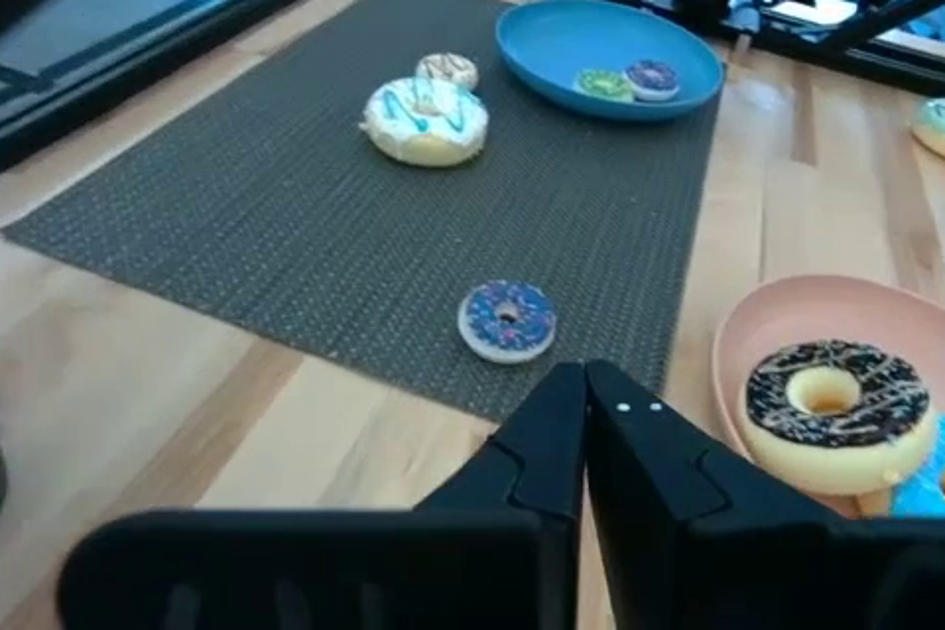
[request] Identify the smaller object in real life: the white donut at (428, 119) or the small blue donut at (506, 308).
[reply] the small blue donut
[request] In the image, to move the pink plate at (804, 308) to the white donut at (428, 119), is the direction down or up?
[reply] up
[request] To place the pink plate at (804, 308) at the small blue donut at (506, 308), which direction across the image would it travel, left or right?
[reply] left
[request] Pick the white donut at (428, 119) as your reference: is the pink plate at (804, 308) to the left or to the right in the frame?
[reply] right
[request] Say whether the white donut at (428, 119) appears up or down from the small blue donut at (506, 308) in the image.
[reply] up
